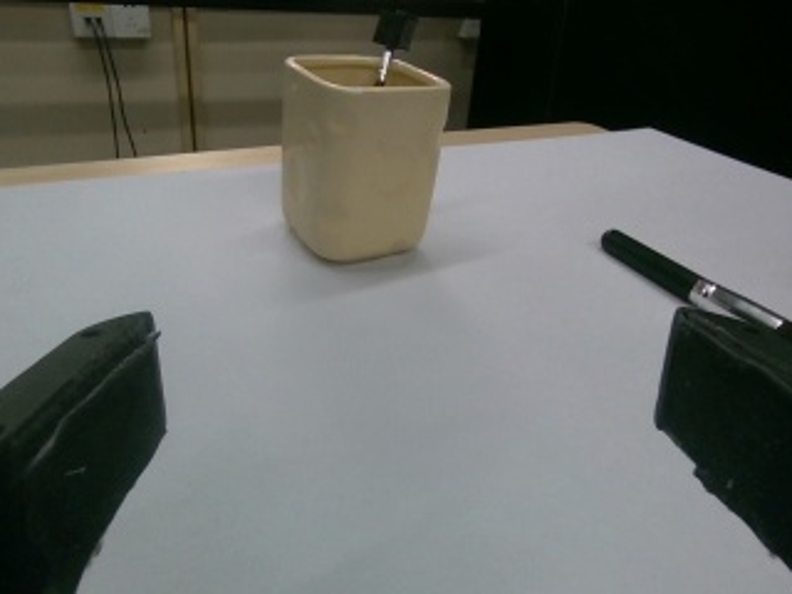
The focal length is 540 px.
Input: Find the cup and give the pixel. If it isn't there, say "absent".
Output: (362,154)
